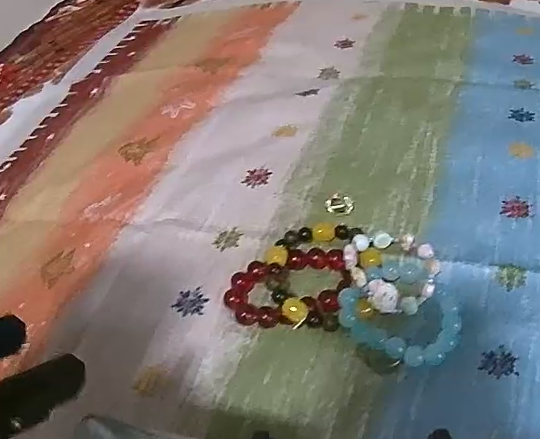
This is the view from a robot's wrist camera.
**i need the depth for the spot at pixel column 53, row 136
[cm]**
53 centimeters

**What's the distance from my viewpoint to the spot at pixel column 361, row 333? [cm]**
26 centimeters

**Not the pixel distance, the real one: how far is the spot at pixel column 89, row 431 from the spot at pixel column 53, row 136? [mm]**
424 millimeters

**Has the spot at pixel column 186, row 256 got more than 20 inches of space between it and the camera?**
no

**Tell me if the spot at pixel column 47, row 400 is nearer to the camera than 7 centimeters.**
no

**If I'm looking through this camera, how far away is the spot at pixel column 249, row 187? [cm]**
38 centimeters

